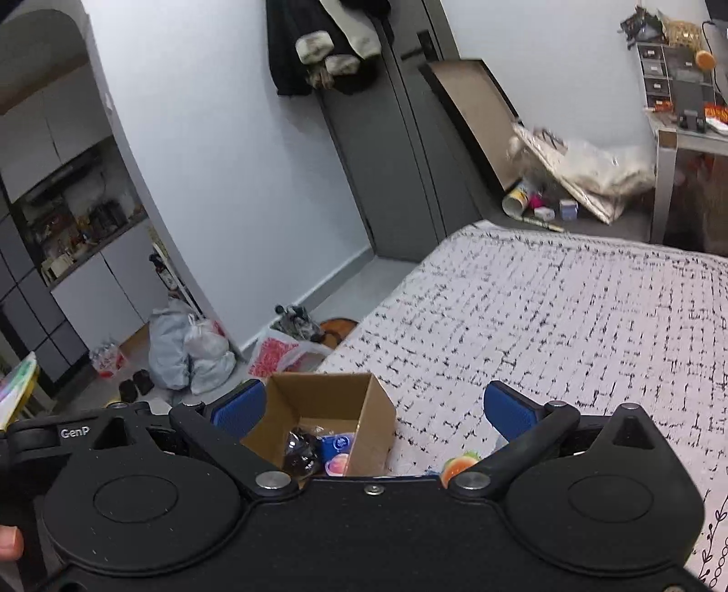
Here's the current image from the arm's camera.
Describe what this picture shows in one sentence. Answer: A black two-jawed gripper with blue pads is held in front of a patterned white surface and a small cardboard box, in a room with a grey door and a kitchen area at the left.
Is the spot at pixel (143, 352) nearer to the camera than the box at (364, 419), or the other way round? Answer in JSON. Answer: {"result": "box at (364, 419)"}
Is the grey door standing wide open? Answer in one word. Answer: No
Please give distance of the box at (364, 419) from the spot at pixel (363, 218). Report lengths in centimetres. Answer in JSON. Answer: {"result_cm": 152.2}
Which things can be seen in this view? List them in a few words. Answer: Gripper, cardboard box, patterned cloth, door, hanging jacket, plastic bags, cabinets, desk
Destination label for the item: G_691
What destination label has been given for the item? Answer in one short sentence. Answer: The destination label is G_691.
